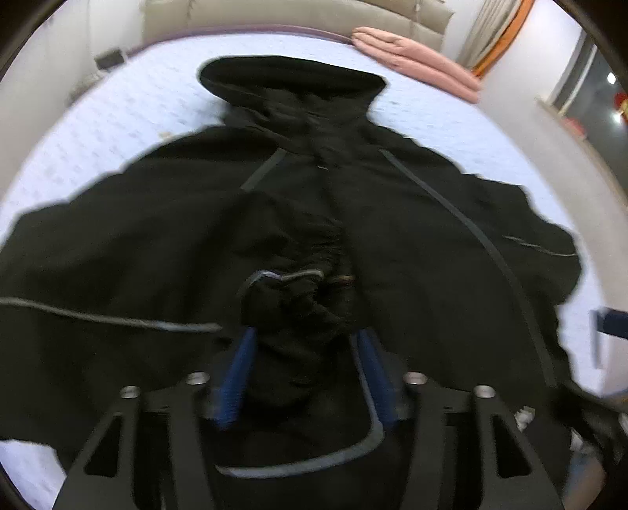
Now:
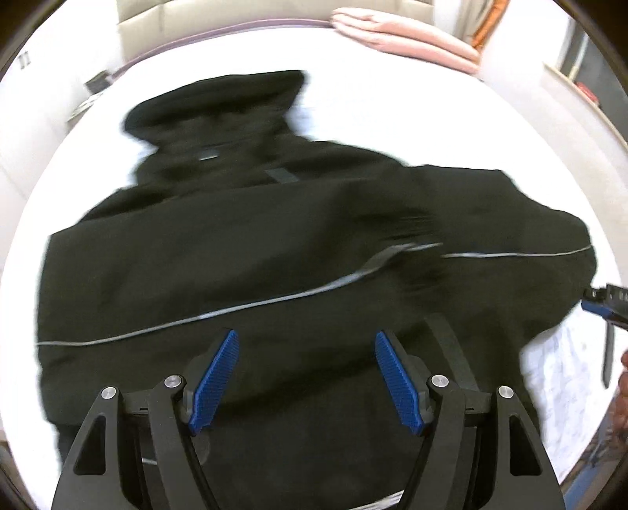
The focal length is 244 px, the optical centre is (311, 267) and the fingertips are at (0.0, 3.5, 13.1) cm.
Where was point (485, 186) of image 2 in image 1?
[513, 198]
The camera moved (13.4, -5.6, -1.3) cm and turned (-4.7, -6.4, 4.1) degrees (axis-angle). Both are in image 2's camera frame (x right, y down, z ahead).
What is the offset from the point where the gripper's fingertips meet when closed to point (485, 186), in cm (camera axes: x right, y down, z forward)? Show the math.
Same point in image 1: (513, 198)
Lens distortion: too large to triangulate
Depth by eye ≈ 22.6 cm
Right of the camera ≈ 21.0 cm
Down from the camera ≈ -9.7 cm
Offset = (right, down, depth) - fingertips = (21.0, -9.7, 22.6) - (0.0, 3.5, 13.1) = (21.0, -13.2, 9.5) cm
Between the fingers? no
